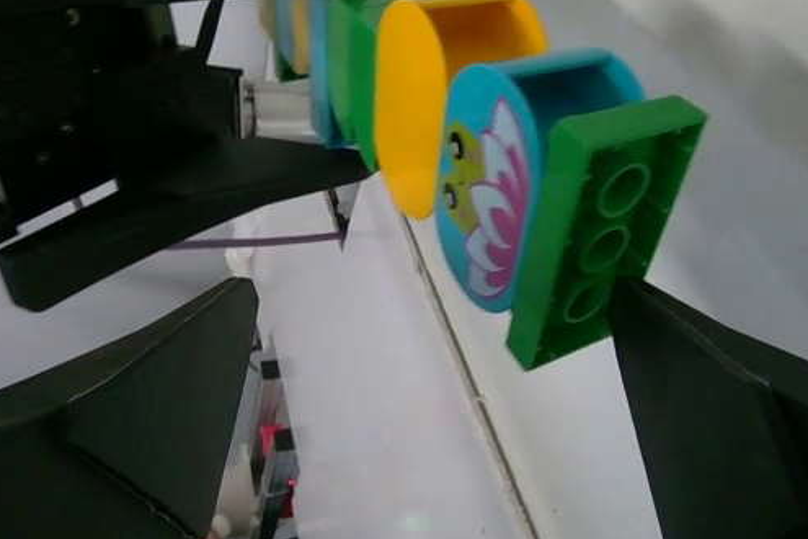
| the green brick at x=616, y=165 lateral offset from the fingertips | 0.033 metres right. |
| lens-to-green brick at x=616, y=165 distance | 0.115 metres. |
